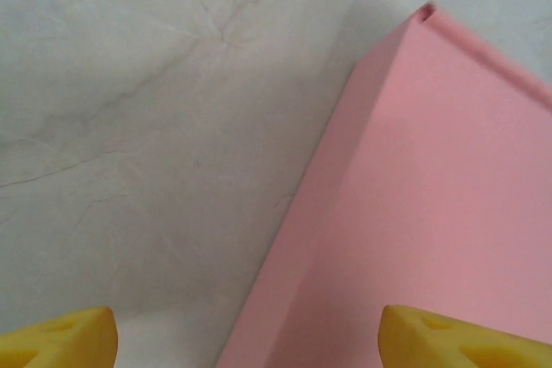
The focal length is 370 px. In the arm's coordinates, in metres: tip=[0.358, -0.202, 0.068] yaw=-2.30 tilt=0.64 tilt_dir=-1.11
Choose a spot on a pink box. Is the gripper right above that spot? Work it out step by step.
Pink box: pixel (421, 209)
Going straight down, the gripper lands at: (213, 299)
Offset right in the image: about 0.058 m
Offset up in the image: about 0.030 m
Image right, in the arm's axes = (cos(yaw), sin(yaw)) = (cos(-2.30), sin(-2.30)) = (-0.666, -0.746)
Image up, in the arm's axes = (-sin(yaw), cos(yaw)) = (0.746, -0.666)
Move = offset right * image right + offset up * image up = 0.058 * (-0.666, -0.746) + 0.030 * (0.746, -0.666) = (-0.016, -0.063) m
Goal = tip + move = (0.358, -0.202) + (-0.016, -0.063) = (0.342, -0.265) m
Length of the move = sqrt((-0.016)^2 + (-0.063)^2) = 0.065 m
Lined up (within 0.02 m)? 0.065 >= 0.02, so no
